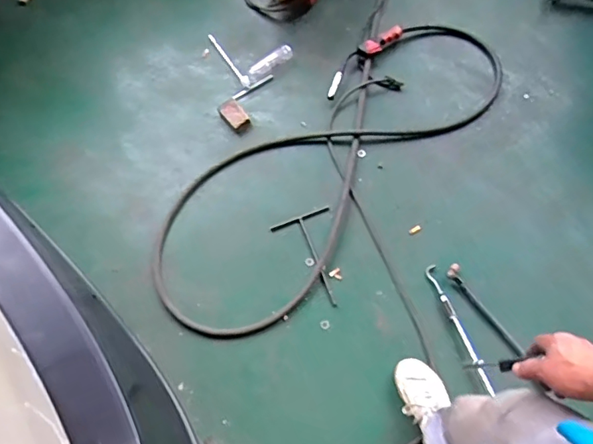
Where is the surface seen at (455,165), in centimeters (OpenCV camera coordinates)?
(48.2, -17.2, 153.7)

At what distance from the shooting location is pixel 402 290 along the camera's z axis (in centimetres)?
141.6

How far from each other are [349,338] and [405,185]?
1.640 ft

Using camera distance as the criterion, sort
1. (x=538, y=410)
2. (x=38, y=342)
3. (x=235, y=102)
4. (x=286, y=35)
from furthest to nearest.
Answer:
(x=286, y=35)
(x=235, y=102)
(x=38, y=342)
(x=538, y=410)

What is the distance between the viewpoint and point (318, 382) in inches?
52.36

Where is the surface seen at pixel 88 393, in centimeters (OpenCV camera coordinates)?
(-28.8, 23.8, 70.2)

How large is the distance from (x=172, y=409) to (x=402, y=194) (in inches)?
36.76

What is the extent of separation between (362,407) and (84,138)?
4.258ft

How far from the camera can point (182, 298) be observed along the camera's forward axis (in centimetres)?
146.3

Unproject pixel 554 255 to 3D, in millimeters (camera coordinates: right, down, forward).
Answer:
(727, 94, 1424)

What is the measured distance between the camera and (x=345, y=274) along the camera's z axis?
1452 mm

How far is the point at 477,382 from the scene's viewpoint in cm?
124.0

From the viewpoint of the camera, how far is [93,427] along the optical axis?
0.68 metres

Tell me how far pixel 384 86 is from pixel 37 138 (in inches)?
48.46

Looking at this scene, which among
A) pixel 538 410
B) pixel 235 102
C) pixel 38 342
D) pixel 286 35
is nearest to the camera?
pixel 538 410

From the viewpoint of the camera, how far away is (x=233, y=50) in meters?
1.95

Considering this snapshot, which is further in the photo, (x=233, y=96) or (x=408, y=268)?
(x=233, y=96)

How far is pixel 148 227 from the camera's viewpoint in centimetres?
159.3

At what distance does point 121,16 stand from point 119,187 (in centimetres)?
85.6

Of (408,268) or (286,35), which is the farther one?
(286,35)

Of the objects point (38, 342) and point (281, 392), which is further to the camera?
point (281, 392)

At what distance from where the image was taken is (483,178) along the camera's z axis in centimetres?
149.6

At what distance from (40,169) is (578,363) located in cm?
167.7
